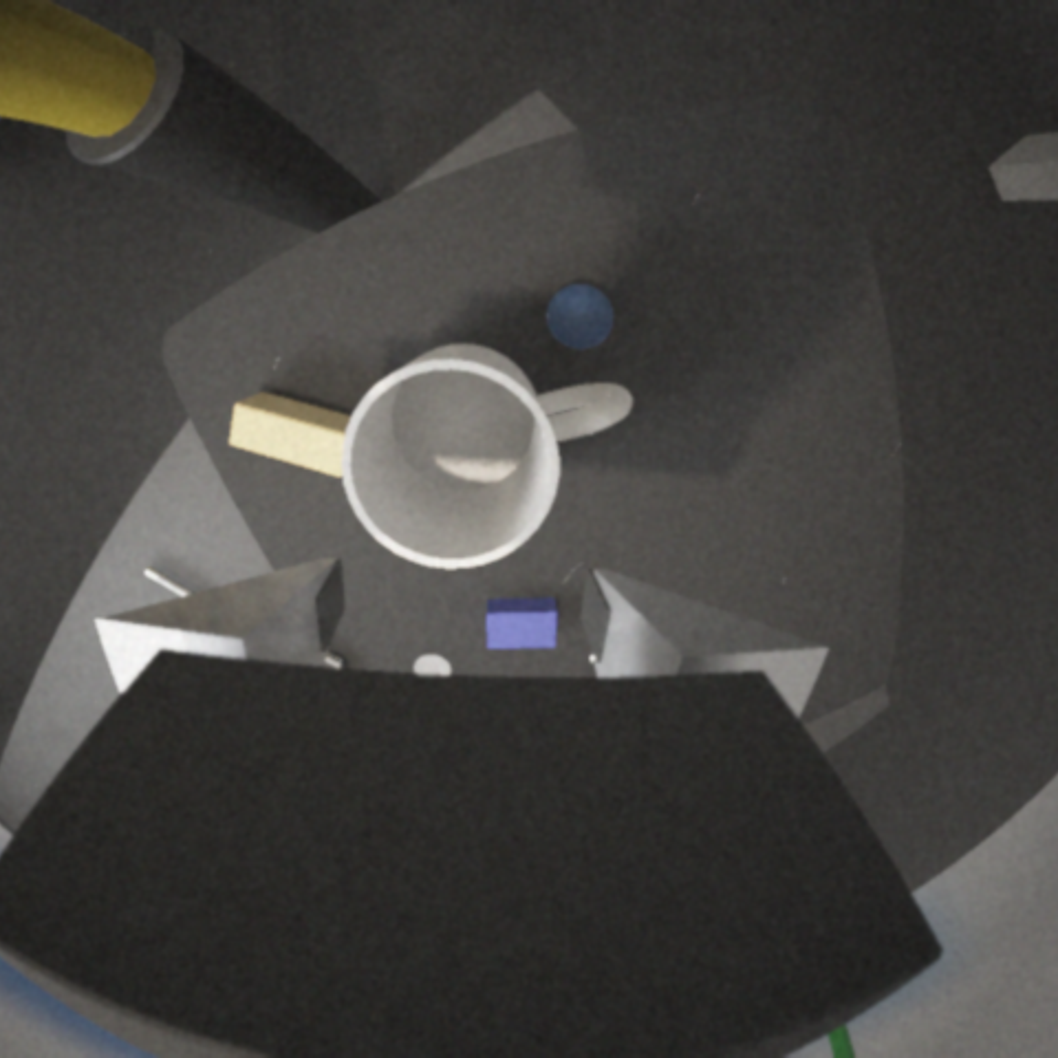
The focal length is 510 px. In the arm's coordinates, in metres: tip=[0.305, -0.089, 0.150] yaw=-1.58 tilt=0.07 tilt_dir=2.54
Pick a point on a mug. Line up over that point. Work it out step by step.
Mug: pixel (463, 452)
Where the gripper would land: (478, 459)
Offset right in the picture ≈ -0.008 m
Offset up in the picture ≈ 0.003 m
Picture right, in the arm's axes = (cos(yaw), sin(yaw)) = (cos(-1.58), sin(-1.58)) = (-0.009, -1.000)
Picture up, in the arm's axes = (-sin(yaw), cos(yaw)) = (1.000, -0.009)
Move = offset right × picture right + offset up × picture up = -0.008 × (-0.009, -1.000) + 0.003 × (1.000, -0.009) = (0.003, 0.008) m
New position = tip + move = (0.305, -0.089) + (0.003, 0.008) = (0.308, -0.081) m
Length of the move = √(0.003² + 0.008²) = 0.009 m
Lined up before moving (within 0.02 m)? 0.009 < 0.02, so yes
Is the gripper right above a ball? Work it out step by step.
Ball: pixel (580, 316)
Where the gripper would land: (478, 459)
Offset right in the picture ≈ 0.041 m
Offset up in the picture ≈ 0.076 m
Picture right, in the arm's axes = (cos(yaw), sin(yaw)) = (cos(-1.58), sin(-1.58)) = (-0.009, -1.000)
Picture up, in the arm's axes = (-sin(yaw), cos(yaw)) = (1.000, -0.009)
Move = offset right × picture right + offset up × picture up = 0.041 × (-0.009, -1.000) + 0.076 × (1.000, -0.009) = (0.076, -0.042) m
New position = tip + move = (0.305, -0.089) + (0.076, -0.042) = (0.381, -0.131) m
Length of the move = √(0.076² + (-0.042)²) = 0.087 m
Lined up (within 0.02 m)? 0.087 ≥ 0.02, so no
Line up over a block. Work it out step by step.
Block: pixel (292, 430)
Where the gripper would land: (478, 459)
Offset right in the picture ≈ -0.088 m
Offset up in the picture ≈ 0.019 m
Picture right, in the arm's axes = (cos(yaw), sin(yaw)) = (cos(-1.58), sin(-1.58)) = (-0.009, -1.000)
Picture up, in the arm's axes = (-sin(yaw), cos(yaw)) = (1.000, -0.009)
Move = offset right × picture right + offset up × picture up = -0.088 × (-0.009, -1.000) + 0.019 × (1.000, -0.009) = (0.020, 0.088) m
New position = tip + move = (0.305, -0.089) + (0.020, 0.088) = (0.325, -0.001) m
Length of the move = √(0.020² + 0.088²) = 0.090 m
Lined up before moving (within 0.02 m)? 0.090 ≥ 0.02, so no
